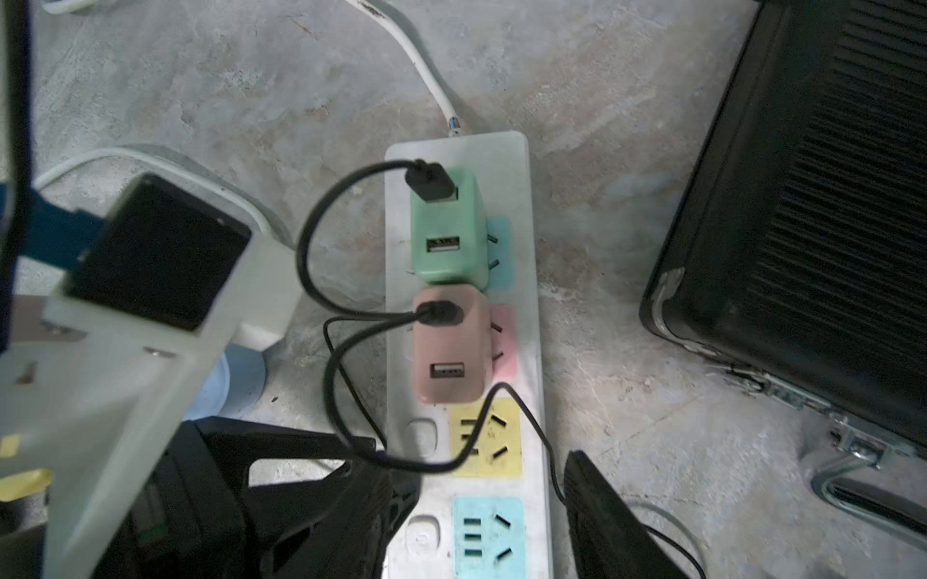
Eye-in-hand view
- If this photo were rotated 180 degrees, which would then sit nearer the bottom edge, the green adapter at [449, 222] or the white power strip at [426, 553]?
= the green adapter
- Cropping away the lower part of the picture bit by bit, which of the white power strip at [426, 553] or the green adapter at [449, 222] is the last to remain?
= the green adapter
